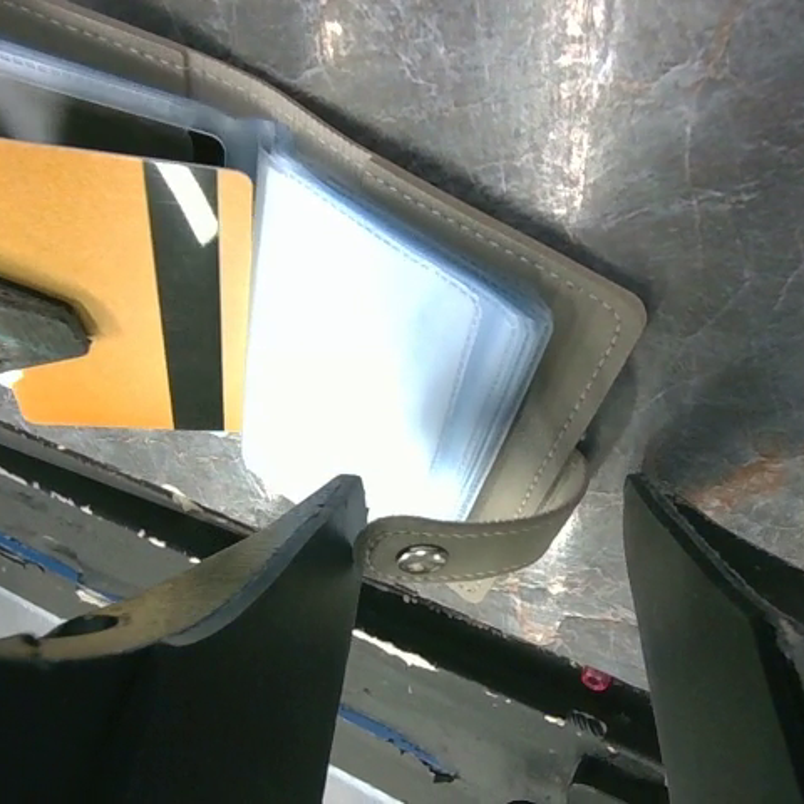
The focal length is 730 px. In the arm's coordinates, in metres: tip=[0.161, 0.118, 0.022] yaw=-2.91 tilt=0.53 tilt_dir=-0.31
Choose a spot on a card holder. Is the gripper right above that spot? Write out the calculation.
Card holder: pixel (536, 484)
Spot straight below the gripper: (495, 487)
Offset right in the image ≈ 0.004 m
Offset up in the image ≈ -0.006 m
Image right, in the arm's axes = (cos(yaw), sin(yaw)) = (cos(-2.91), sin(-2.91)) = (-0.973, -0.230)
Image up, in the arm's axes = (-sin(yaw), cos(yaw)) = (0.230, -0.973)
Move = offset right × image right + offset up × image up = 0.004 × (-0.973, -0.230) + (-0.006) × (0.230, -0.973) = (-0.005, 0.005) m
Goal = tip + move = (0.161, 0.118) + (-0.005, 0.005) = (0.156, 0.123) m
Distance to move = √((-0.005)² + 0.005²) = 0.007 m
Lined up (within 0.02 m)? 0.007 < 0.02, so yes
